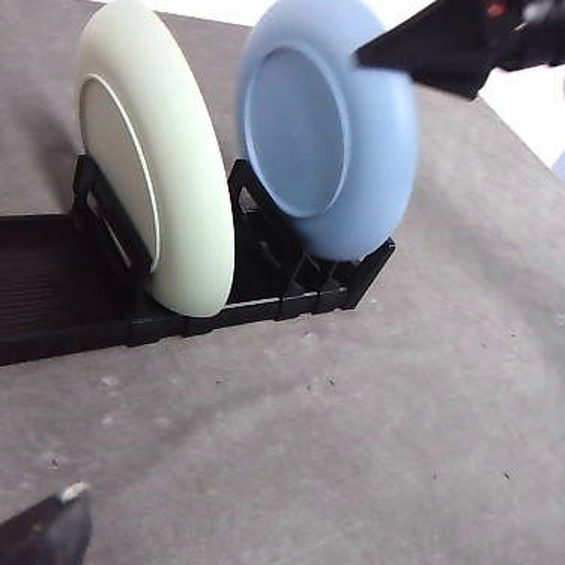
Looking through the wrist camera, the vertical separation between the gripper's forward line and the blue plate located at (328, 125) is 4.5cm up.
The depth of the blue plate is 44.5cm.
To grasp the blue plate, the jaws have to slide left.
